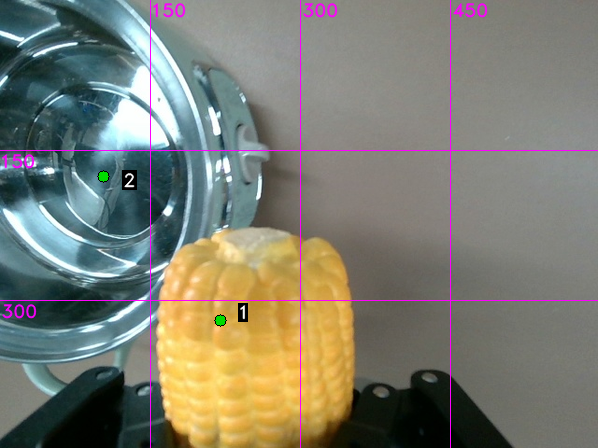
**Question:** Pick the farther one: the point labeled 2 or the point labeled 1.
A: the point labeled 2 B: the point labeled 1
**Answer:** A: the point labeled 2

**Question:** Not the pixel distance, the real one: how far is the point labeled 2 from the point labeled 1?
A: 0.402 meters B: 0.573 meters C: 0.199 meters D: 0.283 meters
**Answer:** D: 0.283 meters

